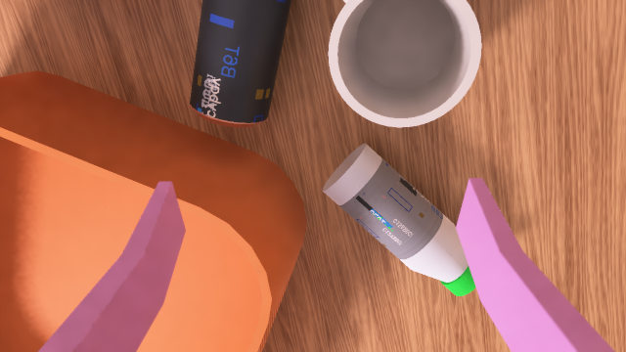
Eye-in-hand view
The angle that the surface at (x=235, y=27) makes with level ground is 9 degrees.
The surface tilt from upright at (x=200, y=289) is 90 degrees.
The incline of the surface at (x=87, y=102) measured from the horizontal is 90 degrees.
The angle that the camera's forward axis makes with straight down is 25 degrees.
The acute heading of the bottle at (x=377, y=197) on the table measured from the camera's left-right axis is 41 degrees.
